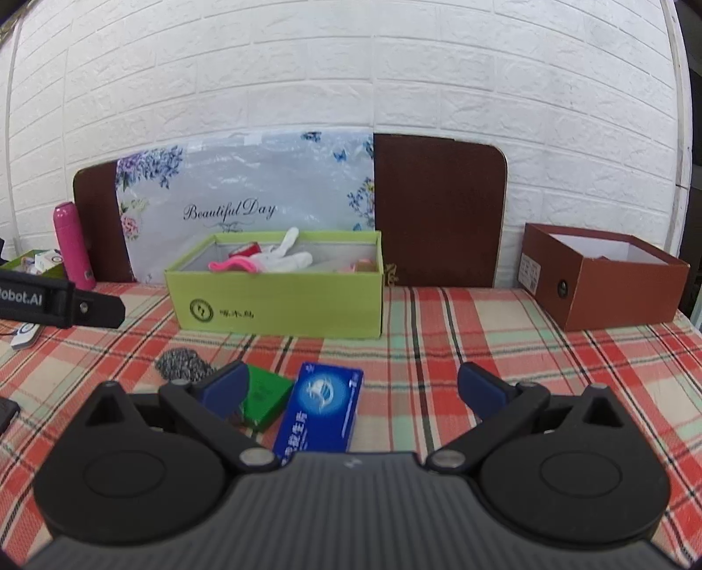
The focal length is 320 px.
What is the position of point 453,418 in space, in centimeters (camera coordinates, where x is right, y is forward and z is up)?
(9.6, 27.9, -12.8)

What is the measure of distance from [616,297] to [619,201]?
27.1 centimetres

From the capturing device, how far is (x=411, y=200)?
0.489 meters

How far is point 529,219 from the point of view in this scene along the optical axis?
0.509m

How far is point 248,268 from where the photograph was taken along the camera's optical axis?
1.174ft

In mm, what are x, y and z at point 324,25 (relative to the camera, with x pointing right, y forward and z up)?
(-44, 401, 413)

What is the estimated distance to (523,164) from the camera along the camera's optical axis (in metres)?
0.472

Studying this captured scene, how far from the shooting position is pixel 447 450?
2.32 inches

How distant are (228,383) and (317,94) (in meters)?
0.479

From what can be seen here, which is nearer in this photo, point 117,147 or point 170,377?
point 170,377

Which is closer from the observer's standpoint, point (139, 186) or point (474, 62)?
point (474, 62)

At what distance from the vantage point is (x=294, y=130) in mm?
475

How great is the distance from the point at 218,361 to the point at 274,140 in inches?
13.14

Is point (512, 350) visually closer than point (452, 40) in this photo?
Yes

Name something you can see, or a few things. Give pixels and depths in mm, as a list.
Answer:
- blue box (322,409): 252 mm

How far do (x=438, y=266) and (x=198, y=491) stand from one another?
0.517 m

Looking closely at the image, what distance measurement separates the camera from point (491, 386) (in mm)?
99

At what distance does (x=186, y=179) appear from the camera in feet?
1.599
